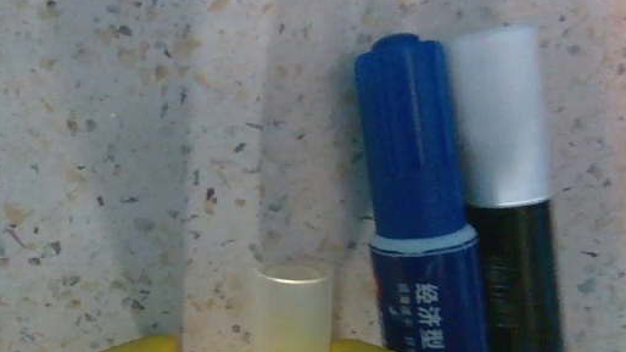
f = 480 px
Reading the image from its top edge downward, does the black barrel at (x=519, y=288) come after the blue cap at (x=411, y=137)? Yes
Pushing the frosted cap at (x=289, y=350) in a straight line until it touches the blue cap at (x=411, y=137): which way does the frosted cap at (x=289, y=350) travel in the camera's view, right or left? Right
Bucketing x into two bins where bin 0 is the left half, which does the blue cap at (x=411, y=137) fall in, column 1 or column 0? Column 1
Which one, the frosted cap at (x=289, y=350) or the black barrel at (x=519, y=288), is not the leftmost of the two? The black barrel
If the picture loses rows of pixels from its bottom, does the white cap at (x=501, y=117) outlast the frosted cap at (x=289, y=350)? Yes
